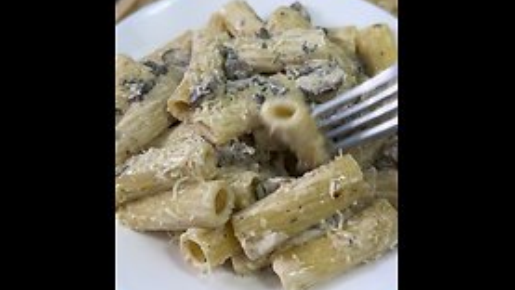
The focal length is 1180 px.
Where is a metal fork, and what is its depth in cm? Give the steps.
Location: (361, 112)
Edges: (326, 136), (398, 86)
Size in the image = √((398 − 326)² + (136 − 86)²) = 88 px
True size ≈ 4.1 cm
Depth = focal length × true size ÷ size in the image = 1180 × 4.1 ÷ 88 = 55.0 cm
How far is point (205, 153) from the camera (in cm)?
53.6
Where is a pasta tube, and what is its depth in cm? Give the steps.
Location: (298, 207)
Edges: (238, 240), (359, 170)
Size in the image = √((359 − 238)² + (240 − 170)²) = 140 px
True size ≈ 6.2 cm
Depth = focal length × true size ÷ size in the image = 1180 × 6.2 ÷ 140 = 52.3 cm
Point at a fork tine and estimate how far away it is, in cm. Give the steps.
Location: (357, 92)
Edges: (313, 116), (398, 69)
Size in the image = √((398 − 313)² + (116 − 69)²) = 97 px
True size ≈ 4.6 cm
Depth = focal length × true size ÷ size in the image = 1180 × 4.6 ÷ 97 = 56.0 cm
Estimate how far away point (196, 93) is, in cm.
56.0
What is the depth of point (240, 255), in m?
0.536
